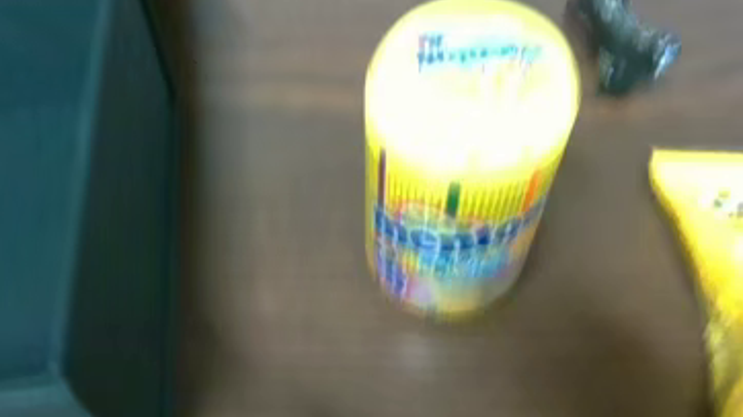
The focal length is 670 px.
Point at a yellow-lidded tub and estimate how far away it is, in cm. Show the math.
Pixel: (473, 89)
Edges: (368, 156), (561, 156)
Span in the image = 561 − 368 = 193 px
Actual span ≈ 5.1 cm
Depth = focal length × actual span / span in the image = 670 × 5.1 / 193 = 17.7 cm
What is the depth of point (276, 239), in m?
0.255
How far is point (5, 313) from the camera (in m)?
0.236
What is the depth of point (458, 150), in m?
0.164
